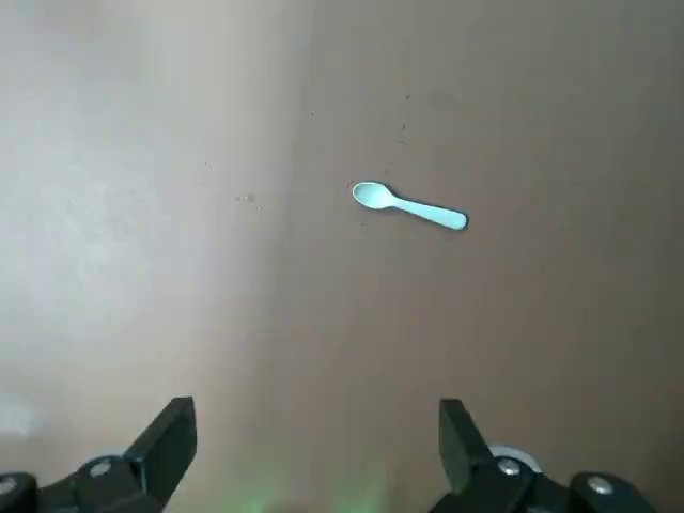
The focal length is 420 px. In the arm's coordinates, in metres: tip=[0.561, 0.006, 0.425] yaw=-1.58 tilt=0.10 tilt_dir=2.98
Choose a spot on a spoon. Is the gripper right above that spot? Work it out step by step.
Spoon: pixel (371, 195)
Spot straight below the gripper: (342, 233)
Offset right in the picture ~ 0.039 m
Offset up in the picture ~ 0.052 m
Picture right, in the arm's axes = (cos(yaw), sin(yaw)) = (cos(-1.58), sin(-1.58)) = (-0.009, -1.000)
Picture up, in the arm's axes = (-sin(yaw), cos(yaw)) = (1.000, -0.009)
Move = offset right * picture right + offset up * picture up = 0.039 * (-0.009, -1.000) + 0.052 * (1.000, -0.009) = (0.052, -0.039) m
Target = tip + move = (0.561, 0.006) + (0.052, -0.039) = (0.613, -0.033) m
Length of the move = sqrt(0.052**2 + (-0.039)**2) = 0.065 m
Lined up (within 0.02 m)? 0.065 >= 0.02, so no
